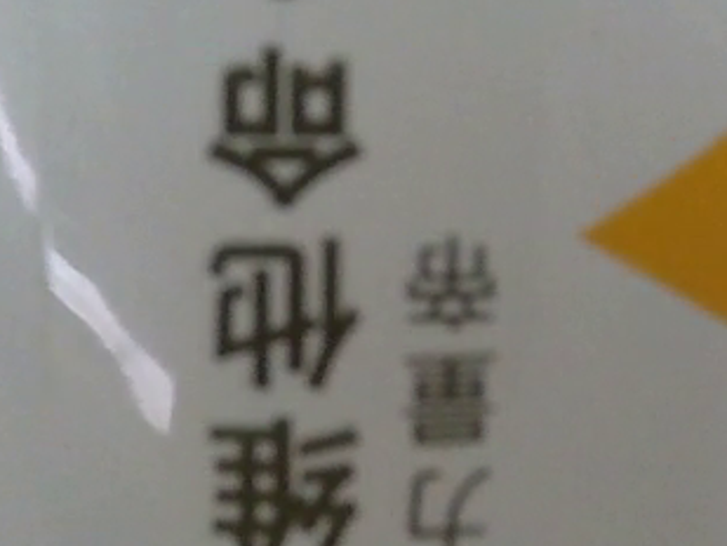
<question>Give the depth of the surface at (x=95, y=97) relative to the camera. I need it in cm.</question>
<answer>4.7 cm</answer>
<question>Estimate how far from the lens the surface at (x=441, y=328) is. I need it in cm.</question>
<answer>5.0 cm</answer>
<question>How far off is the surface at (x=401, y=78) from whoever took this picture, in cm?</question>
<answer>4.8 cm</answer>
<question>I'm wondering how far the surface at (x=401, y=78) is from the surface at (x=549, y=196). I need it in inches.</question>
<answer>0.4 in</answer>
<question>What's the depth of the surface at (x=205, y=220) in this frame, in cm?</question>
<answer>4.8 cm</answer>
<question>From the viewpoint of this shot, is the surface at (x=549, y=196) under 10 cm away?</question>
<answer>yes</answer>
